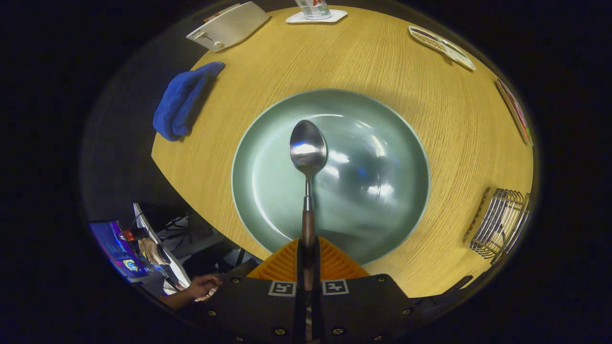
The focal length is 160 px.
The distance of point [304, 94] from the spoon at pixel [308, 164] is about 0.084m.
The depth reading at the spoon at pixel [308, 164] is 0.156m.
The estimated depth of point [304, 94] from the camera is 0.139m.
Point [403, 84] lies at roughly 0.135m from the camera.
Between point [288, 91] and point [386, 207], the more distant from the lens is point [288, 91].
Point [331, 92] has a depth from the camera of 0.134m.
